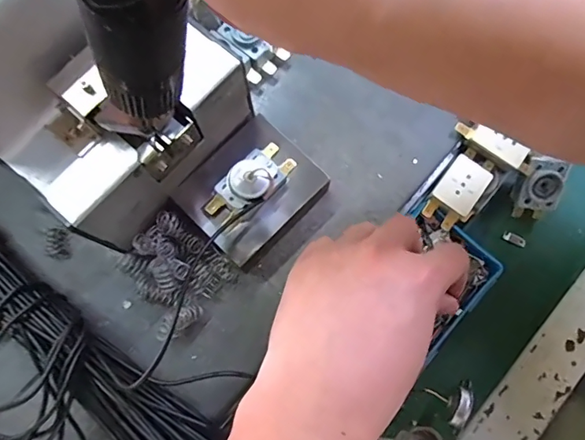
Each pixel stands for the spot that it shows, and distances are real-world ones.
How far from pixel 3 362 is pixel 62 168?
16.2 cm

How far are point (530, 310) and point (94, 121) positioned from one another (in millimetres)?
308

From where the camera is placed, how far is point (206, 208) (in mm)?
288

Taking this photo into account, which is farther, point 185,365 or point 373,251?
point 185,365

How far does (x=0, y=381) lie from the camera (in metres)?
0.297

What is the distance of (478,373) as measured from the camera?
0.317m

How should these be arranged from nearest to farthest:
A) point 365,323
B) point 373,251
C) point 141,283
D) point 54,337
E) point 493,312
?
point 365,323 < point 373,251 < point 54,337 < point 141,283 < point 493,312

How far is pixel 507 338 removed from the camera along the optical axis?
32.3 centimetres

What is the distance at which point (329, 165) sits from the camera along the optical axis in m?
0.318

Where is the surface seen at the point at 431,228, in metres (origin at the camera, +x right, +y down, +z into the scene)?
(0.098, 0.006, 0.324)

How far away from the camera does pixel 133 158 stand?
0.783ft

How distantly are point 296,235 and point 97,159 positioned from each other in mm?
132

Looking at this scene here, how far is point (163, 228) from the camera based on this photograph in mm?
291

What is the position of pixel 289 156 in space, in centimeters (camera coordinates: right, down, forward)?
(-0.2, -4.1, 29.6)

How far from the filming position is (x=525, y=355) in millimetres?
320

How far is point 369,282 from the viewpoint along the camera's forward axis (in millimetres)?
212

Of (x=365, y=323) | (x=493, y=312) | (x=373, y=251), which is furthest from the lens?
(x=493, y=312)

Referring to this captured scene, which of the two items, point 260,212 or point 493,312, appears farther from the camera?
point 493,312

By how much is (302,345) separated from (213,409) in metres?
0.119

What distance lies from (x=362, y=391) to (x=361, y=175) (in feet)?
0.544

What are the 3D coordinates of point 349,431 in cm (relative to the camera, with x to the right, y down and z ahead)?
(2.2, 8.3, 18.1)

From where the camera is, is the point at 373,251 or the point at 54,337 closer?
the point at 373,251

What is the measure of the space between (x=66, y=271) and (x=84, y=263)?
0.041 feet
